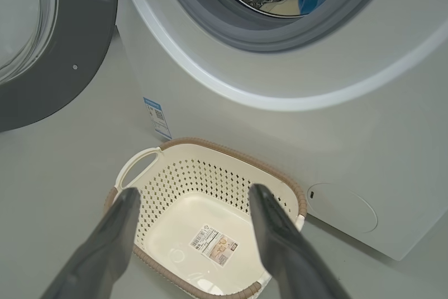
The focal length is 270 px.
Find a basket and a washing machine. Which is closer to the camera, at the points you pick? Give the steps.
Basket: pixel (196, 246), depth ~ 50.7 cm
Washing machine: pixel (355, 67), depth ~ 28.8 cm
Depths: 28.8 < 50.7
Closer: washing machine
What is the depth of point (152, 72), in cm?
53.9
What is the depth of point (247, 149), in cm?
48.9
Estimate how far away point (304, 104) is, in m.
0.35
